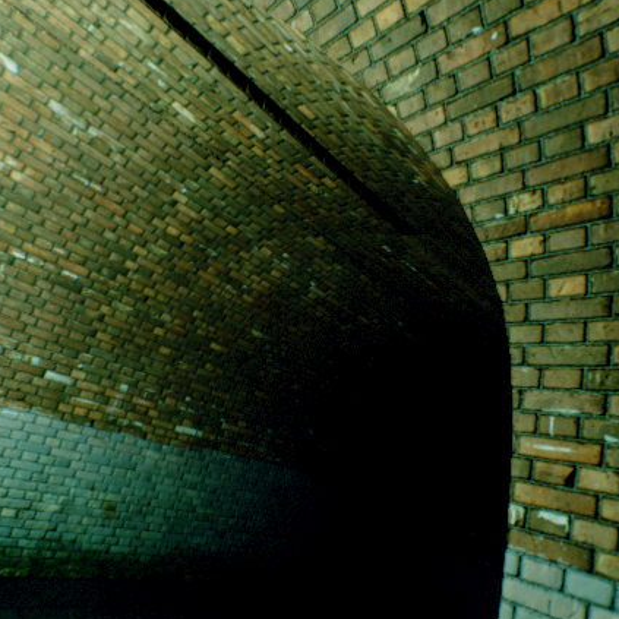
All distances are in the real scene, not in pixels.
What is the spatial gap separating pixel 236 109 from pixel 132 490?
417 centimetres

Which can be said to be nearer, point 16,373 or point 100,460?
point 16,373

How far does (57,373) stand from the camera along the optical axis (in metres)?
4.81

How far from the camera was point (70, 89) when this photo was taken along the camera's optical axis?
12.7 feet

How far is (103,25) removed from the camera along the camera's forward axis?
3213mm

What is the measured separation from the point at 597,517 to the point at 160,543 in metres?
5.18

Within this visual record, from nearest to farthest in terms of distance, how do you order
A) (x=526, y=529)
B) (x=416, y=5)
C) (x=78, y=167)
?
1. (x=526, y=529)
2. (x=416, y=5)
3. (x=78, y=167)

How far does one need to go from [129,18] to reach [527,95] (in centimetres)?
243

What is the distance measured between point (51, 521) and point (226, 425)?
2232 millimetres

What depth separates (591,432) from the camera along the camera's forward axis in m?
1.68

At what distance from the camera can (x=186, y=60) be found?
3301mm

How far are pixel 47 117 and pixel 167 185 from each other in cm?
104

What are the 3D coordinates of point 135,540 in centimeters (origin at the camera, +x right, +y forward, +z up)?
(-203, 516, -270)

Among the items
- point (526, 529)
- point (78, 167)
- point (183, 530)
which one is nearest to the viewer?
point (526, 529)

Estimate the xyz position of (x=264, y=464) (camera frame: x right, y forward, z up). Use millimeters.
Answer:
(-654, 6468, -2240)

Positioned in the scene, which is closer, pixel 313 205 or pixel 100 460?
pixel 313 205

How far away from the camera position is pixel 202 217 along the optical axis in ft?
16.1

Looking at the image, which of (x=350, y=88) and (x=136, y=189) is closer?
(x=350, y=88)

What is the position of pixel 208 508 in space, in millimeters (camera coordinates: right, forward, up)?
(-1322, 5831, -2611)

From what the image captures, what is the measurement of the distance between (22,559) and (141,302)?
286 centimetres

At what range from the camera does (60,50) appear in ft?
11.9

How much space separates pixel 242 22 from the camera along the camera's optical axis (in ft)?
9.59

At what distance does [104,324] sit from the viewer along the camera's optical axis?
5074 mm
